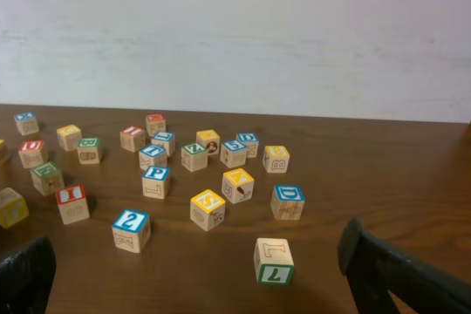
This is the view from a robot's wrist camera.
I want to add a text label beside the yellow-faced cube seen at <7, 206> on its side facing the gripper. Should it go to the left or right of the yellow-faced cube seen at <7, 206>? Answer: Right.
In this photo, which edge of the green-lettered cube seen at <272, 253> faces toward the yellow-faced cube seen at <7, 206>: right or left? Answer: Left.
